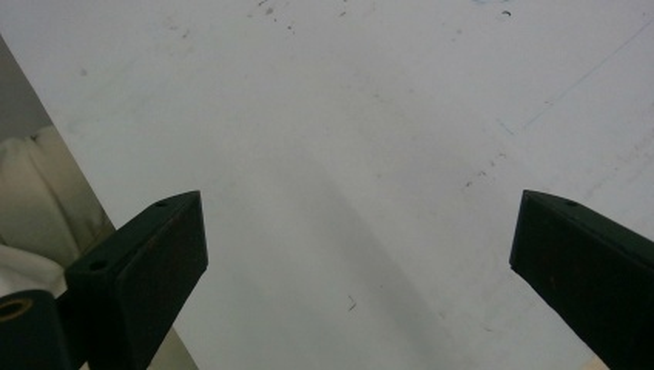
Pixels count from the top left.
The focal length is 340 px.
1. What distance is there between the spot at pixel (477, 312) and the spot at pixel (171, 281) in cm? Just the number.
18.2
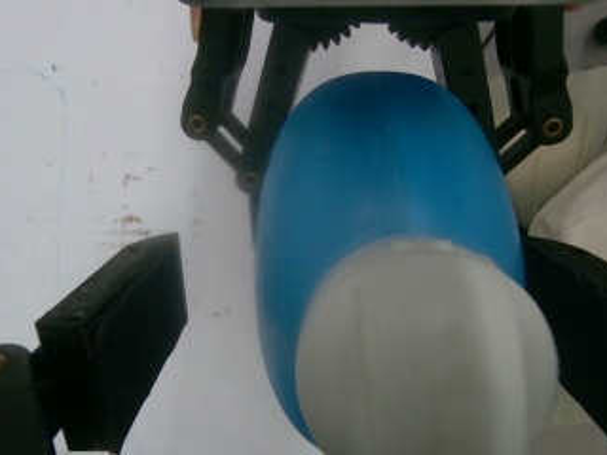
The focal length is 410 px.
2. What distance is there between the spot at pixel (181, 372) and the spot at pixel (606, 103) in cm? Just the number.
46.9
